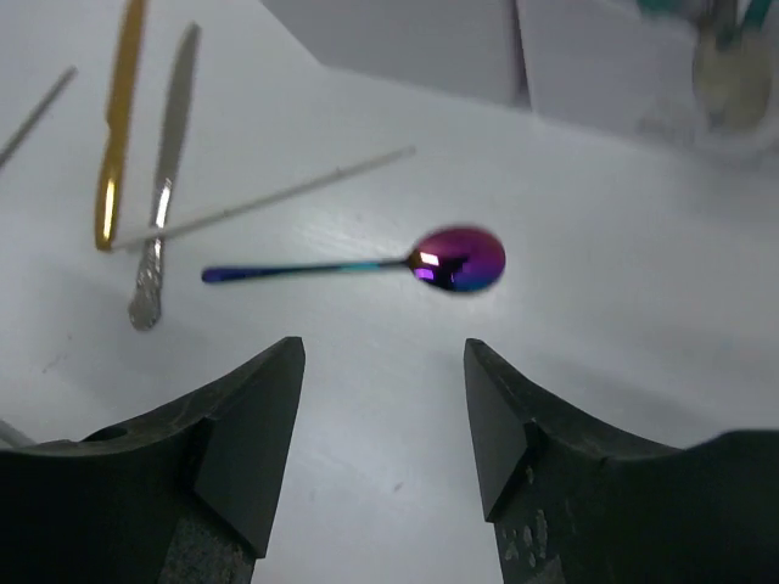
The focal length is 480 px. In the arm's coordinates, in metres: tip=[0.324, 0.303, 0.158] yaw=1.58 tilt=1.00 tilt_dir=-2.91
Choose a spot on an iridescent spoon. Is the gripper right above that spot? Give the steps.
Iridescent spoon: pixel (458, 258)
Spot straight below the gripper: (468, 343)
Gap right in the picture ~ -0.005 m
Gap up in the picture ~ 0.049 m
Picture right, in the arm's axes = (cos(yaw), sin(yaw)) = (cos(1.58), sin(1.58)) = (-0.009, 1.000)
Picture up, in the arm's axes = (-sin(yaw), cos(yaw)) = (-1.000, -0.009)
Move = gap right * picture right + gap up * picture up = -0.005 * (-0.009, 1.000) + 0.049 * (-1.000, -0.009) = (-0.049, -0.005) m
Goal = tip + move = (0.324, 0.303) + (-0.049, -0.005) = (0.275, 0.298) m
Distance to move = sqrt((-0.049)**2 + (-0.005)**2) = 0.049 m
Lined up (within 0.02 m)? 0.049 >= 0.02, so no
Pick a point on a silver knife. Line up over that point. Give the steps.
Silver knife: pixel (144, 309)
Spot straight below the gripper: (468, 343)
Gap right in the picture ~ -0.237 m
Gap up in the picture ~ 0.022 m
Picture right, in the arm's axes = (cos(yaw), sin(yaw)) = (cos(1.58), sin(1.58)) = (-0.009, 1.000)
Picture up, in the arm's axes = (-sin(yaw), cos(yaw)) = (-1.000, -0.009)
Move = gap right * picture right + gap up * picture up = -0.237 * (-0.009, 1.000) + 0.022 * (-1.000, -0.009) = (-0.020, -0.237) m
Goal = tip + move = (0.324, 0.303) + (-0.020, -0.237) = (0.304, 0.066) m
Distance to move = sqrt((-0.020)**2 + (-0.237)**2) = 0.238 m
Lined up before moving (within 0.02 m)? 0.238 >= 0.02, so no
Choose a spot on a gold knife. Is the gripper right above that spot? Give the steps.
Gold knife: pixel (123, 85)
Spot straight below the gripper: (468, 343)
Gap right in the picture ~ -0.264 m
Gap up in the picture ~ 0.195 m
Picture right, in the arm's axes = (cos(yaw), sin(yaw)) = (cos(1.58), sin(1.58)) = (-0.009, 1.000)
Picture up, in the arm's axes = (-sin(yaw), cos(yaw)) = (-1.000, -0.009)
Move = gap right * picture right + gap up * picture up = -0.264 * (-0.009, 1.000) + 0.195 * (-1.000, -0.009) = (-0.193, -0.266) m
Goal = tip + move = (0.324, 0.303) + (-0.193, -0.266) = (0.131, 0.037) m
Distance to move = sqrt((-0.193)**2 + (-0.266)**2) = 0.329 m
Lined up (within 0.02 m)? 0.329 >= 0.02, so no
